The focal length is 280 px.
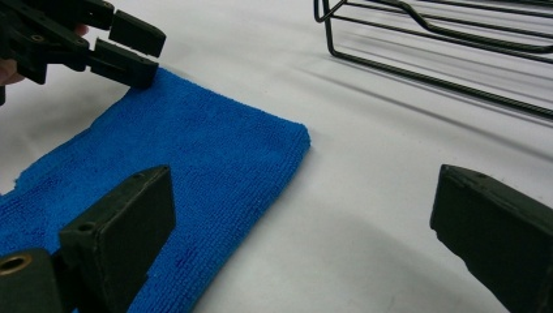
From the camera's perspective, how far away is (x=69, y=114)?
10.15 inches

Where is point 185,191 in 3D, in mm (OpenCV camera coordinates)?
(-53, 20, 166)

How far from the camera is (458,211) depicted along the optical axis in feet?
0.260

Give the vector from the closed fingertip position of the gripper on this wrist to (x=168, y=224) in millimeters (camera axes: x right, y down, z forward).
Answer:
(-41, 14, -27)

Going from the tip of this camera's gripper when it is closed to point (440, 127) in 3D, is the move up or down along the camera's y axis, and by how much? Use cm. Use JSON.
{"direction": "up", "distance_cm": 2.3}

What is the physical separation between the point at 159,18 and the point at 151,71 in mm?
167

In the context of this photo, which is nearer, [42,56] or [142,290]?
[142,290]

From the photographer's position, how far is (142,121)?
0.689 feet

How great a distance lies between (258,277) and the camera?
0.135m

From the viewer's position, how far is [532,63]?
0.175 meters

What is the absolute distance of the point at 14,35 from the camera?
0.524ft

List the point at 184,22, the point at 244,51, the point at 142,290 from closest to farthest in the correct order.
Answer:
1. the point at 142,290
2. the point at 244,51
3. the point at 184,22

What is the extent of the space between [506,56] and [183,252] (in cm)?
22.9

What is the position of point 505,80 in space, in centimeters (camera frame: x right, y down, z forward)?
(14.0, -4.7, 17.2)

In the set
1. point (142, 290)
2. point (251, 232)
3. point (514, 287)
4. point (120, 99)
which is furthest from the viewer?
point (120, 99)

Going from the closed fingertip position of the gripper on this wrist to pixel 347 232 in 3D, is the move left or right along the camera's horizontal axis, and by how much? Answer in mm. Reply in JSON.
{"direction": "right", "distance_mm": 26}

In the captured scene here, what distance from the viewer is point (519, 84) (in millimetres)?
168

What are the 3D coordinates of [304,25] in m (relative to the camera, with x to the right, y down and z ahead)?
(0.026, -0.120, 0.259)

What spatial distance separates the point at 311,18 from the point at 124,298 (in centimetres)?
26.3

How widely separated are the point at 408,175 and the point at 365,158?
0.024 meters

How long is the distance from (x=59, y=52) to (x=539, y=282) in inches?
9.36

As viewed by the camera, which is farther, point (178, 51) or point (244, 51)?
point (178, 51)

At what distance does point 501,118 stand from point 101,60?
25.4cm

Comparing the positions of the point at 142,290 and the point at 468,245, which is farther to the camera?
the point at 142,290

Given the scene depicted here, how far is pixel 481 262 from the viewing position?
0.074m

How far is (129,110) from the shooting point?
0.219 meters

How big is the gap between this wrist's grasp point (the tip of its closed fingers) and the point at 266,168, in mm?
53
